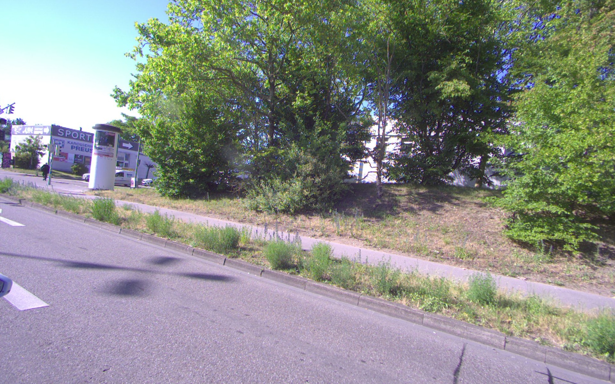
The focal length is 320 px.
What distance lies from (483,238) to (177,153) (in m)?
13.6

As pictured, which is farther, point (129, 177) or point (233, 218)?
point (129, 177)

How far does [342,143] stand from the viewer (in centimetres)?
1664

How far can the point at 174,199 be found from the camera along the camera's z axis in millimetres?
16015

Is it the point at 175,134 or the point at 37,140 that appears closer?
the point at 175,134

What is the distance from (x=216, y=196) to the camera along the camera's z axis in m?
16.1

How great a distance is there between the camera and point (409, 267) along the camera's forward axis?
24.2 ft

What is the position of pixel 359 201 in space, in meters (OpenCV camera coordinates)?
(2.10, 0.05, 13.05)

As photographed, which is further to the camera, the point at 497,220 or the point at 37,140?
the point at 37,140

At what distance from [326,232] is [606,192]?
7501 mm

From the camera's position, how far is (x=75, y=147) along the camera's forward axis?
4667 cm

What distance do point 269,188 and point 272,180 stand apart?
1.33 ft

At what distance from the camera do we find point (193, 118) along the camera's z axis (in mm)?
15245

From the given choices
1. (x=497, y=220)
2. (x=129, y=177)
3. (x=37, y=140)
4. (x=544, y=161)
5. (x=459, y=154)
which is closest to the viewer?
(x=544, y=161)

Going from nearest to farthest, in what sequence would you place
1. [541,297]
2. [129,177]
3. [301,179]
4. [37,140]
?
[541,297]
[301,179]
[129,177]
[37,140]

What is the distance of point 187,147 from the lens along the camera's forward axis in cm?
1586

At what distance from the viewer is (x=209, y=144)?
578 inches

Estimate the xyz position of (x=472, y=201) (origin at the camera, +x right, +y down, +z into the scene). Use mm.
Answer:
(6194, 43, 11963)

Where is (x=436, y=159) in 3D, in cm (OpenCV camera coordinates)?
(558, -175, 1388)

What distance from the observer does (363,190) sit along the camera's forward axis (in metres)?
14.4

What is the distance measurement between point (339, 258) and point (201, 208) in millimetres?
8676

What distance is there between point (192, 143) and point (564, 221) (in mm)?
14246

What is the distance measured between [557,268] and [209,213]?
38.7ft
